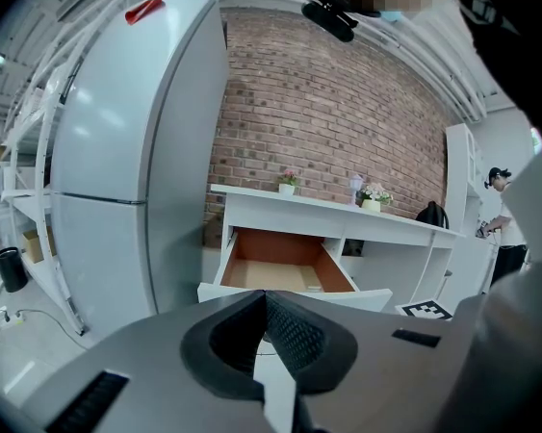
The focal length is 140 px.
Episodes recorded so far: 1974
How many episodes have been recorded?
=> So far, 1974 episodes have been recorded.
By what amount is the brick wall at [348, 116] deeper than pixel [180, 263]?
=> 31.8 centimetres
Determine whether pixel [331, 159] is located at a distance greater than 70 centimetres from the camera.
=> yes
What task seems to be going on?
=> Opening or closing a drawer.
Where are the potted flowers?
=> The potted flowers are on top of the long white table.
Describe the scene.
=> A gripper is in front of a long white table with an open drawer, set against a brick wall. A tall pale refrigerator and white shelving stand on the left. A person in a dark cap stands at the far right.
